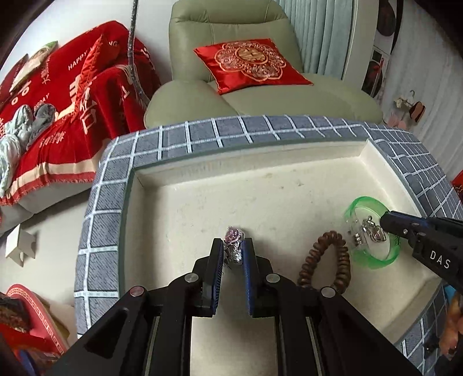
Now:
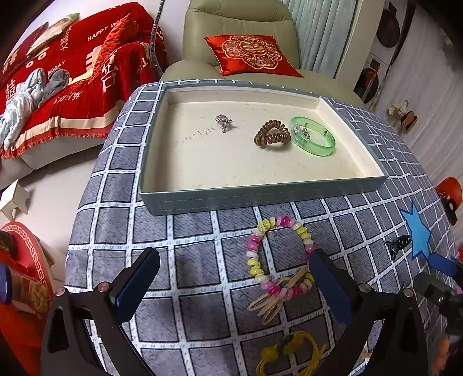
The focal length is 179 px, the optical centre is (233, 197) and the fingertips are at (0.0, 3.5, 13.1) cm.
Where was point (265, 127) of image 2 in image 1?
[316, 248]
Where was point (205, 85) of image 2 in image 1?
[198, 155]
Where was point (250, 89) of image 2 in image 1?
[272, 148]
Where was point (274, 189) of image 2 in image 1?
out of view
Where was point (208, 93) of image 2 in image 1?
[205, 165]
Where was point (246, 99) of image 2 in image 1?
[267, 163]
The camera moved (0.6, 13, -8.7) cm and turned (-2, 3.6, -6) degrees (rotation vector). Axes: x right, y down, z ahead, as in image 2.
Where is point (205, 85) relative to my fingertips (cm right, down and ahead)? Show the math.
Match in image 1: (198, 155)
Lens distortion: too large to triangulate
Depth by eye ~ 24.1 cm
Right of the camera ~ -4.5 cm
Down from the camera ~ -17.8 cm
From the fingertips = (right, down, depth) - fingertips = (-4.5, -17.8, 24.1) - (0.0, 3.5, 13.1) = (-4.5, -21.3, 11.0) cm
Is that point where the fingertips would close? no
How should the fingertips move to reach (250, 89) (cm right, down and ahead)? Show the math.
Match in image 1: (272, 148)
Lens distortion: too large to triangulate
Depth by eye ~ 25.8 cm
Right of the camera ~ 2.8 cm
Down from the camera ~ -18.1 cm
From the fingertips = (right, down, depth) - fingertips = (2.8, -18.1, 25.8) - (0.0, 3.5, 13.1) = (2.8, -21.6, 12.7) cm
Is that point where the fingertips would close? no
